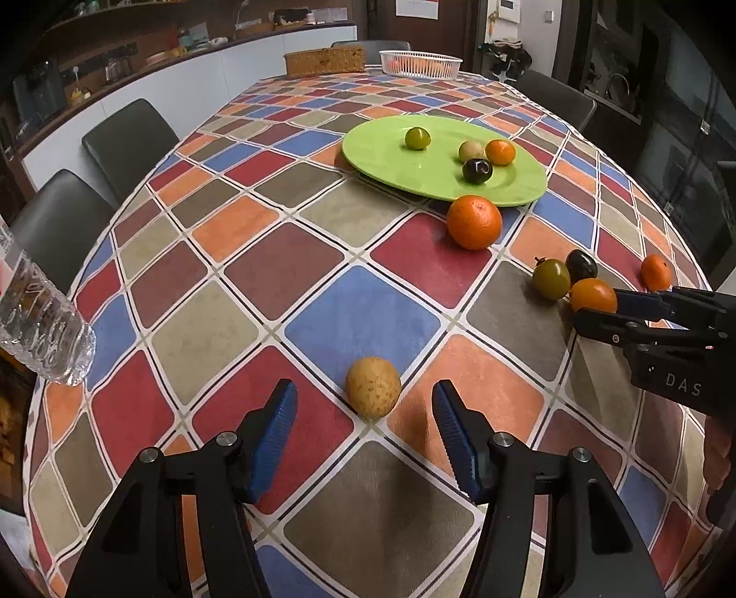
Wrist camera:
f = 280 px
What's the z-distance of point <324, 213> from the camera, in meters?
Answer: 0.221
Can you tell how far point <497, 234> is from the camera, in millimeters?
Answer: 176
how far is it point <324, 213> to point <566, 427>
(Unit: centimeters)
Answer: 23.2
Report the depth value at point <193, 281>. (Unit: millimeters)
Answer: 187
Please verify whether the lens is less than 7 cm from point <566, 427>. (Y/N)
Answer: N
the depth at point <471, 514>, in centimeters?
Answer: 10.4
